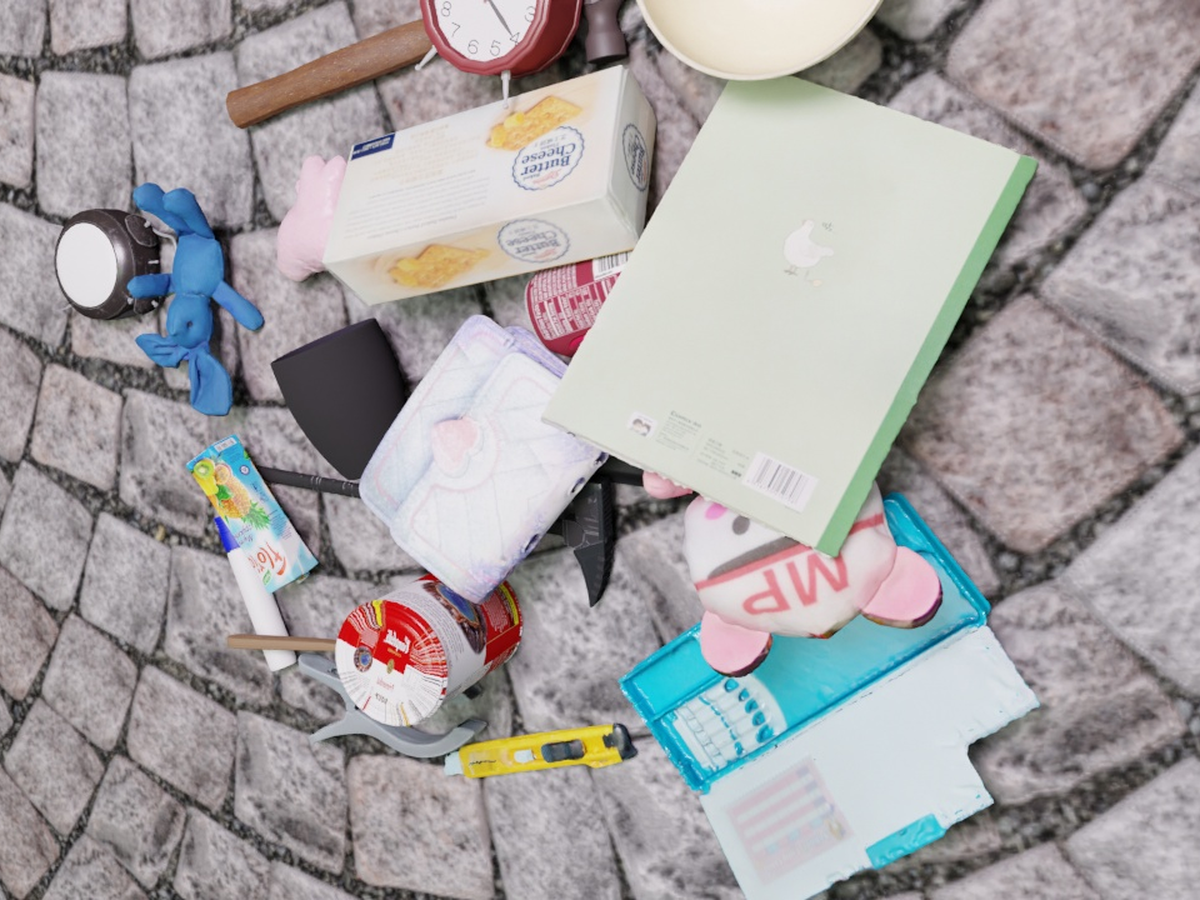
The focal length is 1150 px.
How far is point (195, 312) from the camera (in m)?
0.86
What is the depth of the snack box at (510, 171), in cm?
73.7
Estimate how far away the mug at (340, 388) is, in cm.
84.3
